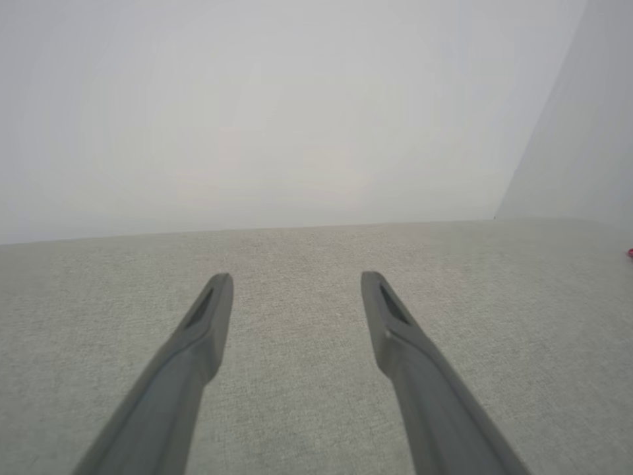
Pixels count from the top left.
Find the depth of the spot at (316, 247). Answer: 14.2 inches
What's the distance between the spot at (171, 272) and the spot at (162, 250)? Answer: 1.6 inches
Between the spot at (37, 163) and the spot at (316, 247), what's the distance? Answer: 16.8 inches
does the spot at (162, 250) exceed 31 inches in distance from the camera
Reply YES or NO. Answer: NO
please estimate depth for the spot at (17, 409) Answer: 7.5 inches
Is the spot at (37, 163) nearer to the camera than the spot at (171, 272), or the other way round? Answer: the spot at (171, 272)
i need the depth for the spot at (430, 120) Answer: 23.5 inches
